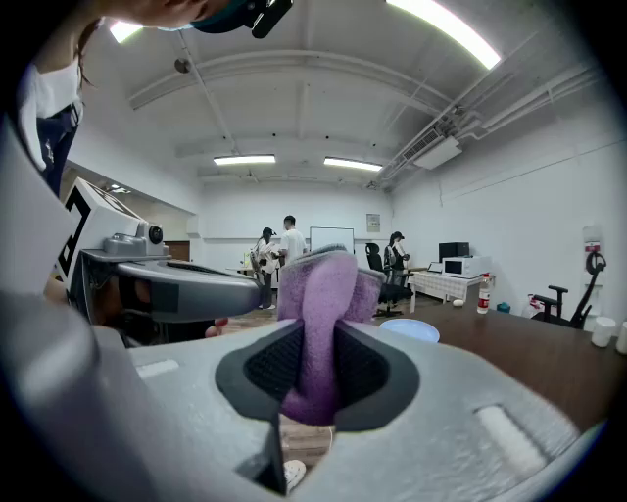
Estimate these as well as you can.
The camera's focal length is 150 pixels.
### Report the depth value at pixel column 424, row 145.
Approximately 206.4cm.

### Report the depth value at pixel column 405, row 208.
Approximately 394.7cm.

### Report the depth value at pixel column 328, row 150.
Approximately 319.5cm.

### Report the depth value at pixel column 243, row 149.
Approximately 296.0cm.

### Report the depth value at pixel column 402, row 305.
Approximately 280.4cm.

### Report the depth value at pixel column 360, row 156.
Approximately 336.0cm.

